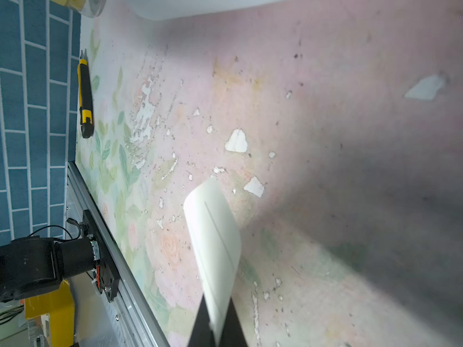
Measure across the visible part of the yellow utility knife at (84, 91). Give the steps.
Physical span ≈ 16.9 cm
Edge pixels: (82, 50), (87, 138)
Span in pixels = √((87 − 82)² + (138 − 50)²) = 88 px
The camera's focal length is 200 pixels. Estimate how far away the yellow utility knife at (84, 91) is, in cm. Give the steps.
Distance = focal length × physical span / span in pixels = 200 × 16.9 / 88 = 38.4 cm
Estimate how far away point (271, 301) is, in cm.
13.8
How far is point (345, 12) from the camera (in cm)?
10.0
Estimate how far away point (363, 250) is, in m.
0.100
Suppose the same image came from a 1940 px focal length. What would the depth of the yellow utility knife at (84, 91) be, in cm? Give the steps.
Distance = focal length × physical span / span in pixels = 1940 × 16.9 / 88 = 372.6 cm
